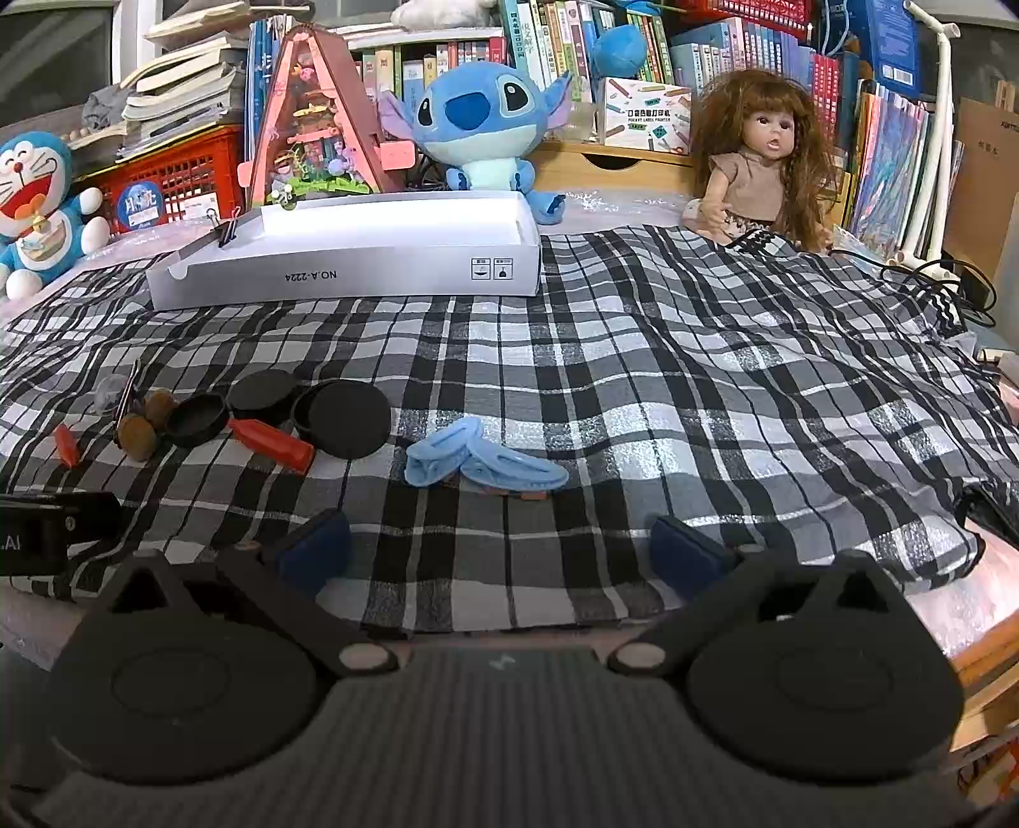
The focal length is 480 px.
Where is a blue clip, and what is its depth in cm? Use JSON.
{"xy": [483, 461], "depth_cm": 17.2}
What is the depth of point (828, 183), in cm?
44.1
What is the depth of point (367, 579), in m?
0.135
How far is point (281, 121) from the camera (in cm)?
41.4
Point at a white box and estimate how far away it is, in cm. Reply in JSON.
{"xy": [344, 278], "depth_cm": 29.1}
